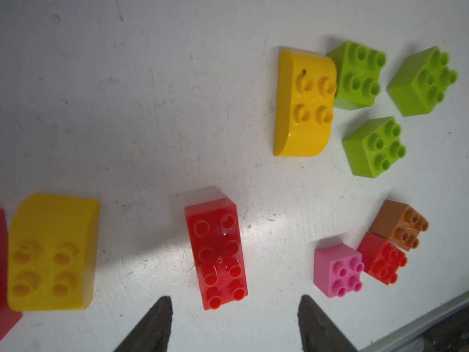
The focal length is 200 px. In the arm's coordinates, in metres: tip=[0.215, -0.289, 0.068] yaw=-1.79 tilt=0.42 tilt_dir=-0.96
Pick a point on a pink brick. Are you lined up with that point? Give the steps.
Pink brick: pixel (338, 262)
Where the gripper would land: (213, 271)
Error right in the picture ≈ 0.101 m
Error up in the picture ≈ -0.012 m, ignoring height (the point only appears above the landing spot because of the viewpoint)
Picture right, in the arm's axes = (cos(yaw), sin(yaw)) = (cos(-1.79), sin(-1.79)) = (-0.217, -0.976)
Picture up, in the arm's axes = (-sin(yaw), cos(yaw)) = (0.976, -0.217)
Move = error right × picture right + error up × picture up = 0.101 × (-0.217, -0.976) + (-0.012) × (0.976, -0.217) = (-0.034, -0.096) m
Goal = tip + move = (0.215, -0.289) + (-0.034, -0.096) = (0.181, -0.385) m
Length of the move = √((-0.034)² + (-0.096)²) = 0.102 m
Lined up (within 0.02 m)? 0.102 ≥ 0.02, so no
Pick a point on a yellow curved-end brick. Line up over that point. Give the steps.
Yellow curved-end brick: pixel (54, 228)
Where the gripper would land: (213, 271)
Error right in the picture ≈ -0.079 m
Error up in the picture ≈ 0.033 m
Picture right, in the arm's axes = (cos(yaw), sin(yaw)) = (cos(-1.79), sin(-1.79)) = (-0.217, -0.976)
Picture up, in the arm's axes = (-sin(yaw), cos(yaw)) = (0.976, -0.217)
Move = error right × picture right + error up × picture up = -0.079 × (-0.217, -0.976) + 0.033 × (0.976, -0.217) = (0.049, 0.070) m
Goal = tip + move = (0.215, -0.289) + (0.049, 0.070) = (0.264, -0.219) m
Length of the move = √(0.049² + 0.070²) = 0.085 m
Lined up to begin with (within 0.02 m)? 0.085 ≥ 0.02, so no
